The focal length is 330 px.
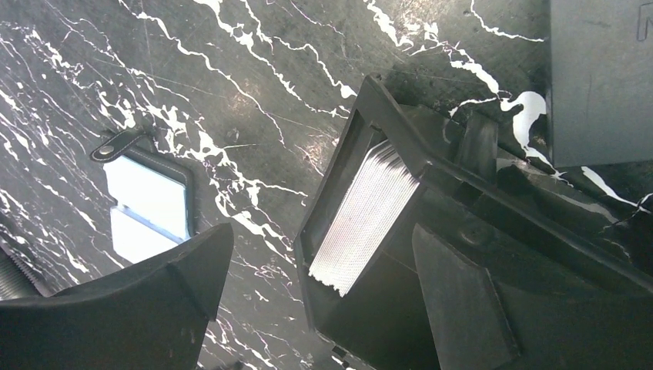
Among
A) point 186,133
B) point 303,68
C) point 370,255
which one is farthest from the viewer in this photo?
point 186,133

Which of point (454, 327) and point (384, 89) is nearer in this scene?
point (454, 327)

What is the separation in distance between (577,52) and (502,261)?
8.6cm

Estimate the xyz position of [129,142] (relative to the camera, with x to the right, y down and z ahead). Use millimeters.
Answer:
(-156, -36, 261)

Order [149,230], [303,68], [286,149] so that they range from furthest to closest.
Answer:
[149,230]
[286,149]
[303,68]

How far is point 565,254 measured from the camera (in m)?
0.105

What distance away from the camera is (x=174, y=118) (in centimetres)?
25.6

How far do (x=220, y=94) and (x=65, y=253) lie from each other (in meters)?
0.418

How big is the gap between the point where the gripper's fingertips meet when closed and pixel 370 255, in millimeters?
30

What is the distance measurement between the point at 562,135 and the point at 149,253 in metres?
0.349

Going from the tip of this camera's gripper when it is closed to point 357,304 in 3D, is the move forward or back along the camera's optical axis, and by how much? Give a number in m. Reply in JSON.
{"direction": "forward", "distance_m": 0.037}

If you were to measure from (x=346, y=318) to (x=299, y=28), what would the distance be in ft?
0.525

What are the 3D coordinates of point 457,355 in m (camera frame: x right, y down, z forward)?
(0.040, 0.051, 0.101)

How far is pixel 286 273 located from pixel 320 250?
0.393ft

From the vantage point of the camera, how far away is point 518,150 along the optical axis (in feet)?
0.541

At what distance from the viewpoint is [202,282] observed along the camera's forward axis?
0.370 feet

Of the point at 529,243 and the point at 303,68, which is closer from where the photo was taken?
the point at 529,243

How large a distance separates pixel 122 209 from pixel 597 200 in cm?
37.5

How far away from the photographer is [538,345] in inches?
2.49

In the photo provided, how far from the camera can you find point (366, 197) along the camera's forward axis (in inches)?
5.83

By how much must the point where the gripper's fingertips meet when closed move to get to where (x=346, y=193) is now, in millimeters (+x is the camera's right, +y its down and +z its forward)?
(11, -17, 3)

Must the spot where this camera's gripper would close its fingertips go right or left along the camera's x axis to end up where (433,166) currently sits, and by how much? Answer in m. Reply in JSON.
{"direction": "right", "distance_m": 0.036}

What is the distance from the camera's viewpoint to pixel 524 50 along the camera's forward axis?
145 millimetres

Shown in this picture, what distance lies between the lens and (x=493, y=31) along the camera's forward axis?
14.7 cm

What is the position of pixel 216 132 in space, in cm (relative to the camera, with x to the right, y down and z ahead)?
(-8.1, -4.1, 24.4)

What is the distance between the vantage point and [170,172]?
0.278 m

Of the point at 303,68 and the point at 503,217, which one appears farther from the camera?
the point at 303,68
